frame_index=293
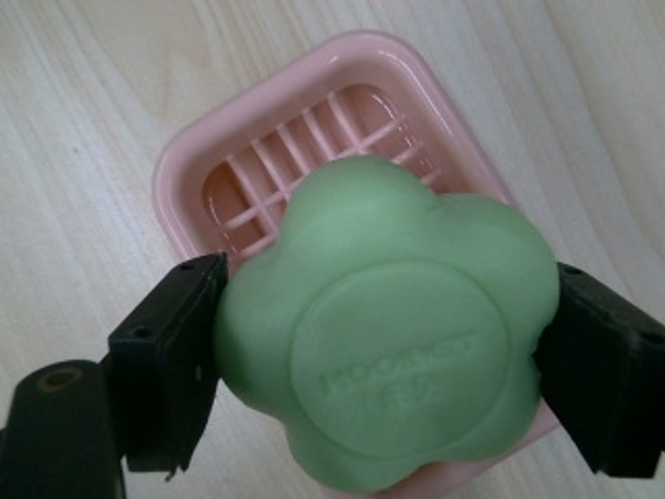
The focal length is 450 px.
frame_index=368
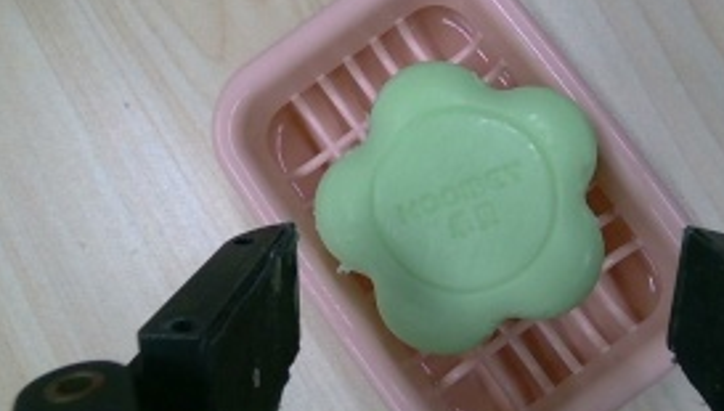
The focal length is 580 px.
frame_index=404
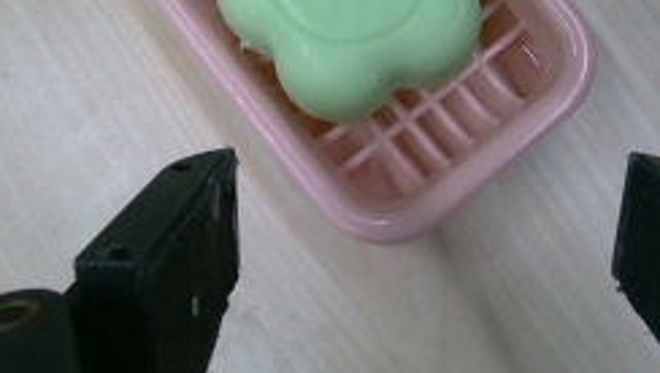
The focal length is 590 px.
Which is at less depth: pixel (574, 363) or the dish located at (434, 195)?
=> dish located at (434, 195)
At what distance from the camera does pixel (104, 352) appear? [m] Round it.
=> 0.07
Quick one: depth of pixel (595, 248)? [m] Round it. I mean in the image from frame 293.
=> 0.16
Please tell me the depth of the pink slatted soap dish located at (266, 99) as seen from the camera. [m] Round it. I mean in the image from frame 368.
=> 0.15
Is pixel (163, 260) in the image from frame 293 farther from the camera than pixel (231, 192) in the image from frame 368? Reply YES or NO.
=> NO.
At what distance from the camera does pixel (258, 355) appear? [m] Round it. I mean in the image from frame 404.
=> 0.18
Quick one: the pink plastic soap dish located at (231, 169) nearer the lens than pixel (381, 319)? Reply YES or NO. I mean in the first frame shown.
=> NO.
